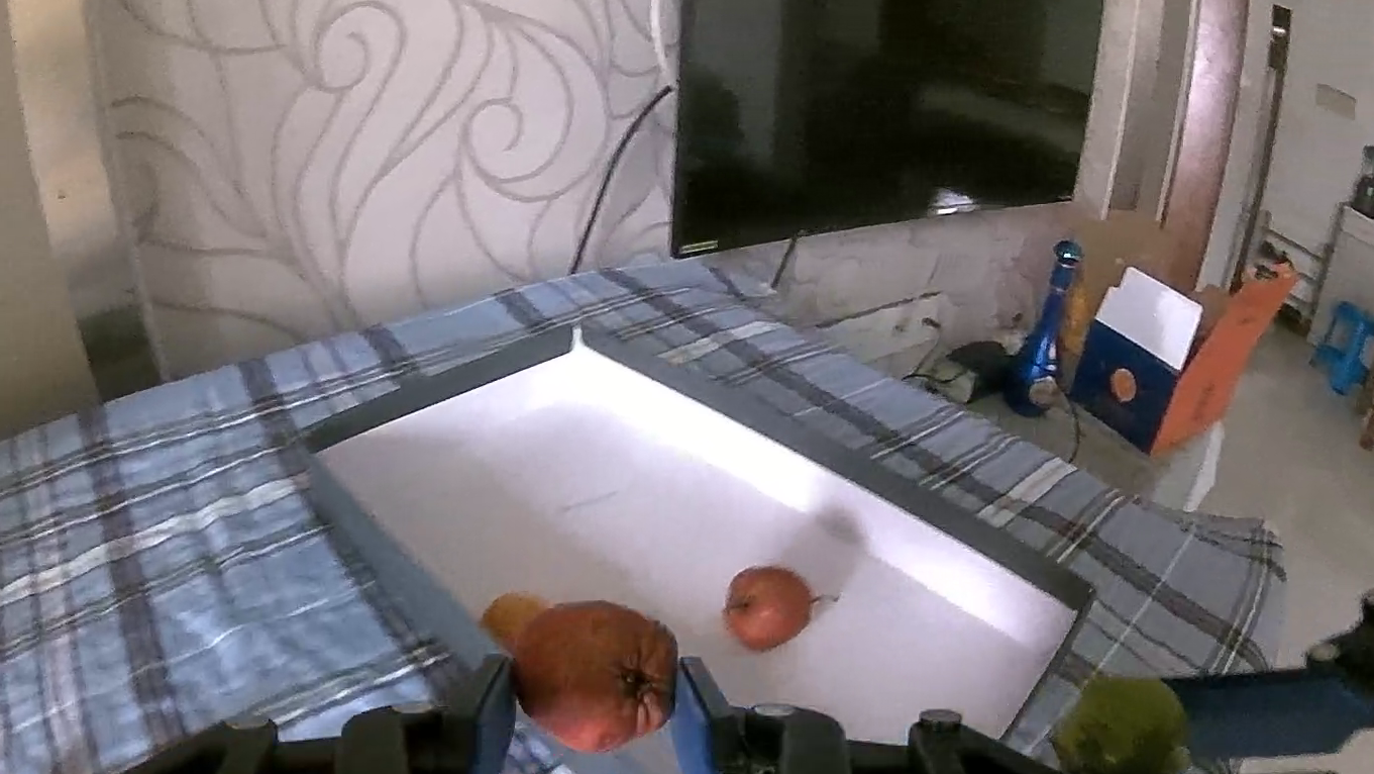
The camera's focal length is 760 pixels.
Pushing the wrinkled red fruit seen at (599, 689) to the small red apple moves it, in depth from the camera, farther
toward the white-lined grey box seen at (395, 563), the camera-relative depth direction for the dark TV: closer
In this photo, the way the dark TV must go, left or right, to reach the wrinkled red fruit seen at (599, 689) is left.
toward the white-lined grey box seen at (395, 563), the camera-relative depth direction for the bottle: closer
